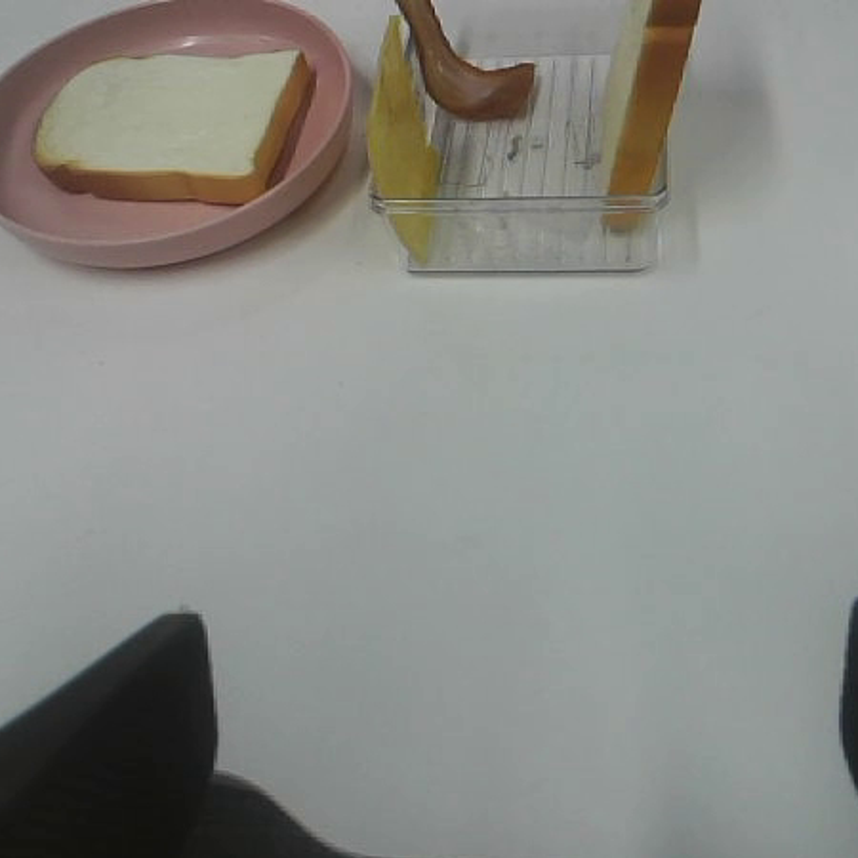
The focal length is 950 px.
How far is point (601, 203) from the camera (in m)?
0.412
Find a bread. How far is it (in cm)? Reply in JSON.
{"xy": [164, 124], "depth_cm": 49.0}
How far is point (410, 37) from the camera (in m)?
0.476
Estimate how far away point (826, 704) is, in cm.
32.4
